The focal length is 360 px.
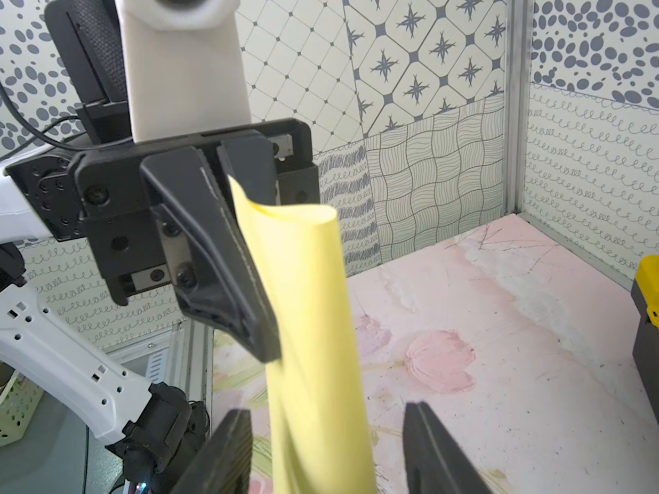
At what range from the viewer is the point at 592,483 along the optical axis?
0.429m

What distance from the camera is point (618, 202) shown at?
0.608 metres

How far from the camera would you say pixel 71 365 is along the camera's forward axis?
403 mm

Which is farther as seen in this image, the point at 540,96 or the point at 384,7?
the point at 540,96

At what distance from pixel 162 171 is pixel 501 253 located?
73.7 cm

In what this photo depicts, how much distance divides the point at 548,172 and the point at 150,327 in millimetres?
891

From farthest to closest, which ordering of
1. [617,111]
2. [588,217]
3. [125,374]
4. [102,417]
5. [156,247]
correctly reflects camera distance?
[588,217] → [617,111] → [125,374] → [102,417] → [156,247]

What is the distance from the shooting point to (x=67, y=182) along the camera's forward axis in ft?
0.724

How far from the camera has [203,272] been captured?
0.138 meters

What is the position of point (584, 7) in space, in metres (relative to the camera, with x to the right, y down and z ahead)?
(0.399, -0.351, 0.541)

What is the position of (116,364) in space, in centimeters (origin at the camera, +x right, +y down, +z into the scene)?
(-26.2, 13.3, 44.6)

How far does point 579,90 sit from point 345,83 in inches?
15.77

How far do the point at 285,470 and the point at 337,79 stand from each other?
62.3 cm

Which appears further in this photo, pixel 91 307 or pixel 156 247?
pixel 91 307

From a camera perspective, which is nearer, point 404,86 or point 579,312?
point 579,312

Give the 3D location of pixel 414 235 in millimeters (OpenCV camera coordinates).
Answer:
(200, -28, 849)

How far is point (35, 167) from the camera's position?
224 millimetres

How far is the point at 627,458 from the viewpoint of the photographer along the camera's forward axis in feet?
1.438

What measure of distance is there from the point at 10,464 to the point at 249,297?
77.9 cm

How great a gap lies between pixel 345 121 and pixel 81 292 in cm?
59.6

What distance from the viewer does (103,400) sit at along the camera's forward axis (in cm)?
42.2

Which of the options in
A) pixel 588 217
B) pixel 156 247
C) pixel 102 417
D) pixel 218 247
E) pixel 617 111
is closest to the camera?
pixel 218 247

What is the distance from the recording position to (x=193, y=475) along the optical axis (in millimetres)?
72
